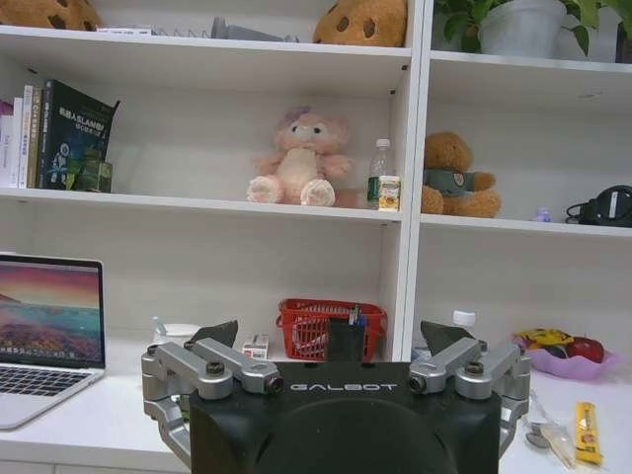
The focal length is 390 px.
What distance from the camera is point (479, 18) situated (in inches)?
32.84

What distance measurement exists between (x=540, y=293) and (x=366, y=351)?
532 millimetres

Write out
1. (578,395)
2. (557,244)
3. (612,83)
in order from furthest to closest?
(557,244)
(612,83)
(578,395)

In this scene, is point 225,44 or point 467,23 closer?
point 225,44

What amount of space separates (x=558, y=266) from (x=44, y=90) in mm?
1350

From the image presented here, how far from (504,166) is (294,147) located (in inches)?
22.56

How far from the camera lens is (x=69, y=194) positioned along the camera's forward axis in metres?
0.819

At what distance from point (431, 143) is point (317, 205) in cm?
36.0

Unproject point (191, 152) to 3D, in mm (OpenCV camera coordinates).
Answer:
(-328, -238, 1054)

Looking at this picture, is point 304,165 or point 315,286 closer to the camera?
point 304,165

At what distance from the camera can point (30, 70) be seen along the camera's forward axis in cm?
100.9

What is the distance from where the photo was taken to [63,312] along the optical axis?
2.259 feet

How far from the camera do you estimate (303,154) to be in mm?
928

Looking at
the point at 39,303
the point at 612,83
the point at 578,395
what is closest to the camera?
the point at 39,303

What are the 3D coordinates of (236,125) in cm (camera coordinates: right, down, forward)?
(-20.3, -31.0, 105.2)

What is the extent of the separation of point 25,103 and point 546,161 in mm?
1305

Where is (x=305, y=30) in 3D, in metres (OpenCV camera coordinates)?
(-0.015, -0.567, 1.039)

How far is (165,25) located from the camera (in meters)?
1.050

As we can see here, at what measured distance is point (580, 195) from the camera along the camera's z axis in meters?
1.040

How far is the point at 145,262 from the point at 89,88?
50.5 centimetres

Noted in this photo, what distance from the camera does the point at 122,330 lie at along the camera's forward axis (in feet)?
3.386

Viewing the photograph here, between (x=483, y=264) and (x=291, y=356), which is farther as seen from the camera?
(x=483, y=264)

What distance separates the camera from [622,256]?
1034 millimetres
